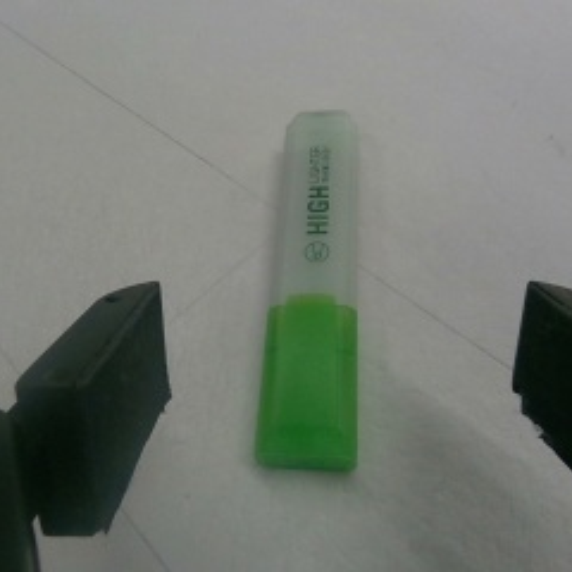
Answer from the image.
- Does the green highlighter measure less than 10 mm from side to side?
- no
